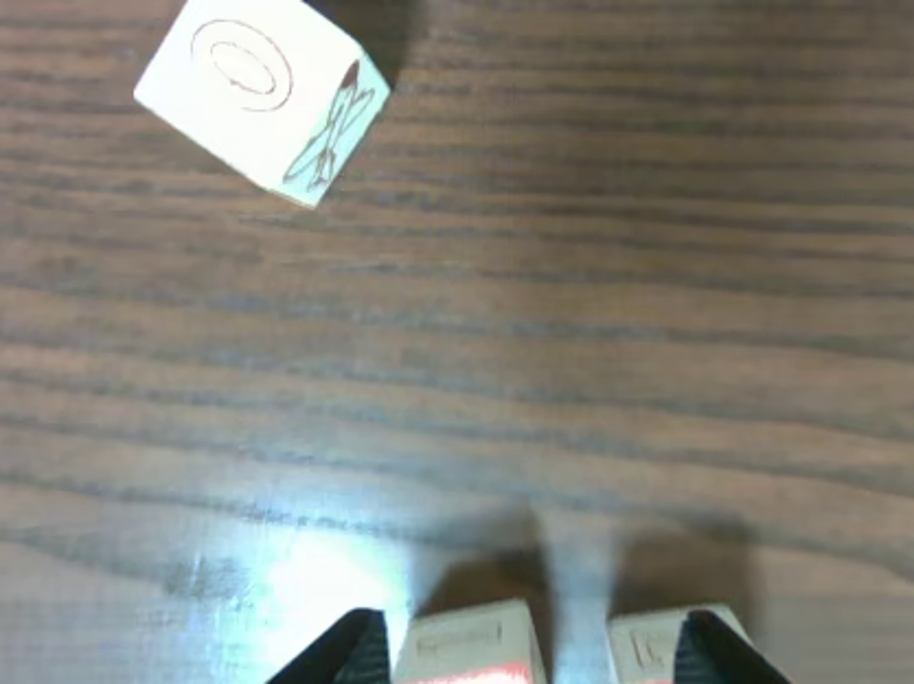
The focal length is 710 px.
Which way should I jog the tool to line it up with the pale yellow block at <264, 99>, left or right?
left

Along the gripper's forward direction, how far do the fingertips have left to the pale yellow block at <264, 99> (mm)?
64

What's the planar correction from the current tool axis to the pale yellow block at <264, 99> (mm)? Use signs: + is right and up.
-45, 64

